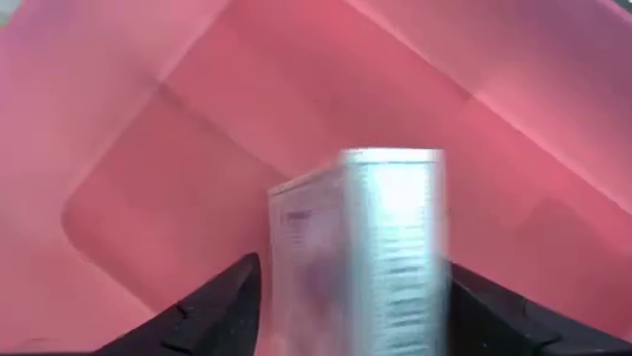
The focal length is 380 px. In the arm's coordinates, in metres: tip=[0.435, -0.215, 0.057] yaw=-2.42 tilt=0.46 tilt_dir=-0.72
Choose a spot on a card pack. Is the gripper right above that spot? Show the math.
Card pack: pixel (364, 276)
Spot straight below the gripper: (347, 276)
Error right in the image ≈ 0.003 m
Error up in the image ≈ 0.002 m
Image right, in the arm's axes = (cos(yaw), sin(yaw)) = (cos(-2.42), sin(-2.42)) = (-0.751, -0.661)
Image up, in the arm's axes = (-sin(yaw), cos(yaw)) = (0.661, -0.751)
Move = error right * image right + error up * image up = 0.003 * (-0.751, -0.661) + 0.002 * (0.661, -0.751) = (-0.001, -0.003) m
New position = tip + move = (0.435, -0.215) + (-0.001, -0.003) = (0.434, -0.218) m
Length of the move = sqrt((-0.001)^2 + (-0.003)^2) = 0.003 m
Lined up (within 0.02 m)? 0.003 < 0.02, so yes
